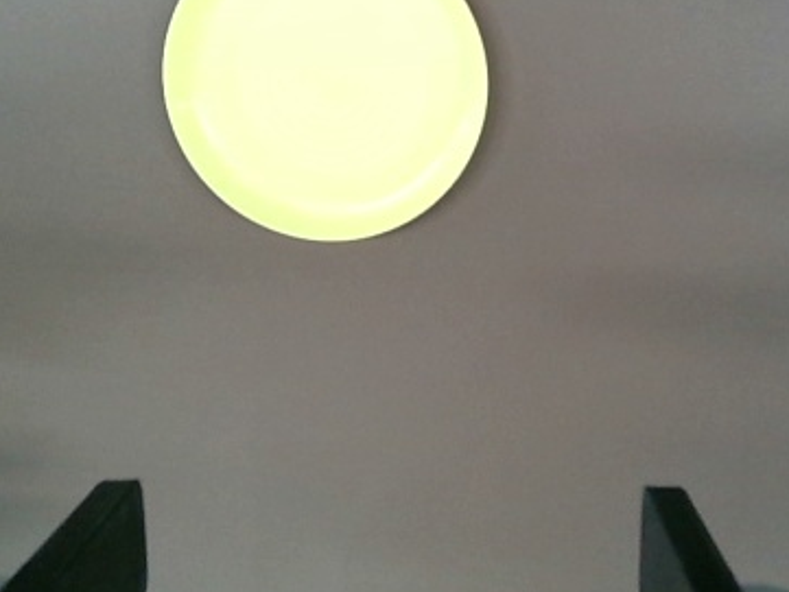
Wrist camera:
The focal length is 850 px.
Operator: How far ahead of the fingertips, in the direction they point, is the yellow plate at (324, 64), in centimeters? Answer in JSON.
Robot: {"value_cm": 34.0}
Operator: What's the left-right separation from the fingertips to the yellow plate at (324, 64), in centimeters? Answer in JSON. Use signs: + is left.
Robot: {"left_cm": 6.3}
